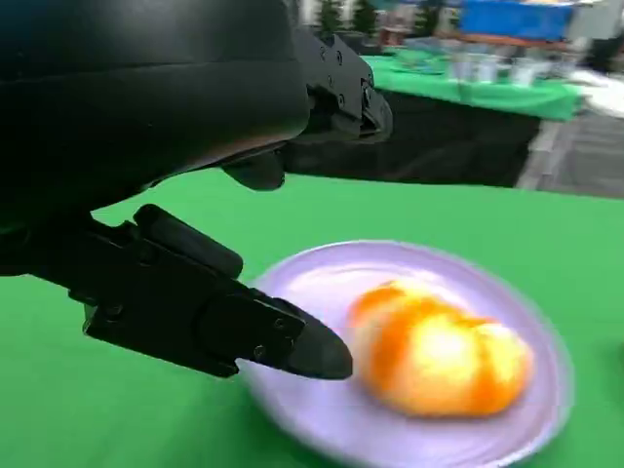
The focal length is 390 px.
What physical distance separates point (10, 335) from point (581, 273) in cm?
46.9

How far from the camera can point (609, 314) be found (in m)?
0.316

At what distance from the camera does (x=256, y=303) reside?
101 mm

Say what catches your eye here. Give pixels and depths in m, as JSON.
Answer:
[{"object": "roll", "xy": [439, 355], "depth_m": 0.198}, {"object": "plate", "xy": [321, 284], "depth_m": 0.298}]

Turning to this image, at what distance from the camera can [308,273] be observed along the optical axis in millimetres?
301

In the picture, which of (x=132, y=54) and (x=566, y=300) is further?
(x=566, y=300)

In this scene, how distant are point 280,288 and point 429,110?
2.482ft

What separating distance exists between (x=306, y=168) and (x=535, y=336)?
0.753 m

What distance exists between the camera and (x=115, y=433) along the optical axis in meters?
0.188

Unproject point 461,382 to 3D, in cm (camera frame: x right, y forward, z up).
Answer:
(7.4, 19.6, -7.6)

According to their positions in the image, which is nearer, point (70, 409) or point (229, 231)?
point (70, 409)

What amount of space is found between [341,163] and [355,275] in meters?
0.673

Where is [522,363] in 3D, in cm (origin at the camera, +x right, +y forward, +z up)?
(11.6, 21.6, -7.3)

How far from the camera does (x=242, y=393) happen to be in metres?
0.214

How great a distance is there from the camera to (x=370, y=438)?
194mm

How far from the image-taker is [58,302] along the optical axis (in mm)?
267

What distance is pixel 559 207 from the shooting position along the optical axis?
509 mm

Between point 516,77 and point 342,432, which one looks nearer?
point 342,432
